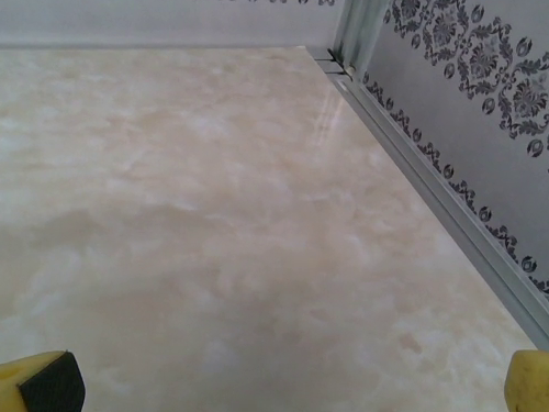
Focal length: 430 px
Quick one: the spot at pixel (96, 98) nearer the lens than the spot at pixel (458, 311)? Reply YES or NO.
NO
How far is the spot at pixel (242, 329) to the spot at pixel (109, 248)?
approximately 9.3 cm
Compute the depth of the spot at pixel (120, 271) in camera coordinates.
approximately 24.8 cm
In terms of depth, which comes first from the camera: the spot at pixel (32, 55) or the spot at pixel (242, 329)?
the spot at pixel (242, 329)
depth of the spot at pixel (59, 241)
approximately 25.6 cm
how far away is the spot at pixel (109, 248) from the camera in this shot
approximately 25.8 cm
